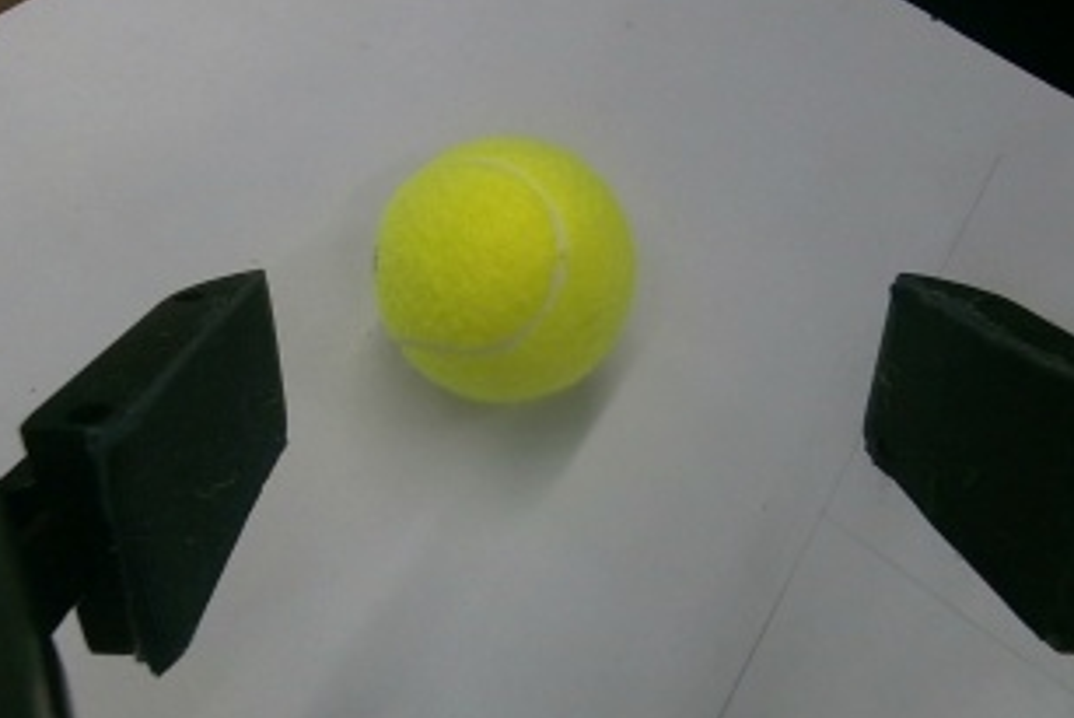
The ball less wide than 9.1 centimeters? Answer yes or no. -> Yes
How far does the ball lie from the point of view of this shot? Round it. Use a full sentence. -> From where the picture was taken, the ball is about 17 centimeters away.
